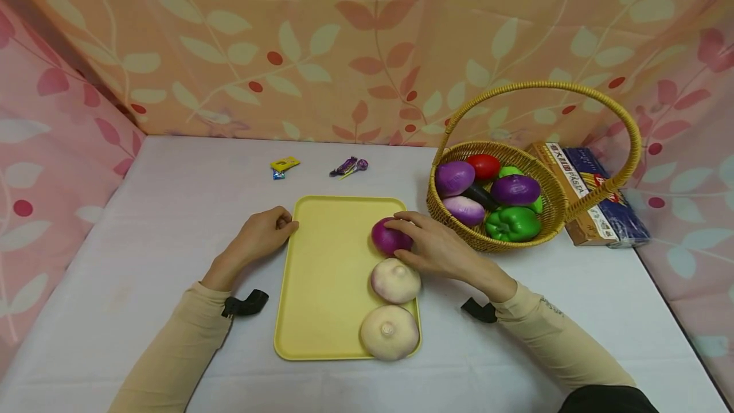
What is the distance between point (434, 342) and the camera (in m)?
0.412

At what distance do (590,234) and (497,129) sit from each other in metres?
0.295

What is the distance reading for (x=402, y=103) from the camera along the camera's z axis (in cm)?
52.1

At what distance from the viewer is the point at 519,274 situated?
498mm

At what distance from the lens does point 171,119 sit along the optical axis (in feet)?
1.780

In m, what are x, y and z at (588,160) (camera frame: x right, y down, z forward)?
(0.506, -0.116, 0.618)

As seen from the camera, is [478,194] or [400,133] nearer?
[478,194]

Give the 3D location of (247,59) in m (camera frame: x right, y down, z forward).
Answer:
(-0.196, -0.264, 0.437)

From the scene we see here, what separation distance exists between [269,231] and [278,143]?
0.922ft

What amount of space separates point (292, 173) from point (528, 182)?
0.454 m

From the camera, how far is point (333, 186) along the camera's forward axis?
1.798 feet

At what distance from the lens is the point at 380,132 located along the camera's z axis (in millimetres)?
596

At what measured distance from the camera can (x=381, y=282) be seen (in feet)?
1.321

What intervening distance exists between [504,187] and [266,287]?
45.6cm

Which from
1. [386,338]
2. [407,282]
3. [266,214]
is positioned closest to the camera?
[386,338]

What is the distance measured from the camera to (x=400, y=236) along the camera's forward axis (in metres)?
0.439

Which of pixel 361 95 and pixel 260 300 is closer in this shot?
pixel 260 300

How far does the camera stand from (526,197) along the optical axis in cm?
48.0

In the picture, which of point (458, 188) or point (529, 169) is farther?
point (529, 169)

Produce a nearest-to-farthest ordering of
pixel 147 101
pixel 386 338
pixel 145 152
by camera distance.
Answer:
pixel 386 338 → pixel 147 101 → pixel 145 152

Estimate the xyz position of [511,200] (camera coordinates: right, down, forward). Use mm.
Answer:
(261, -11, 488)

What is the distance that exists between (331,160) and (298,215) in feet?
0.546

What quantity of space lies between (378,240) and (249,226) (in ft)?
0.681
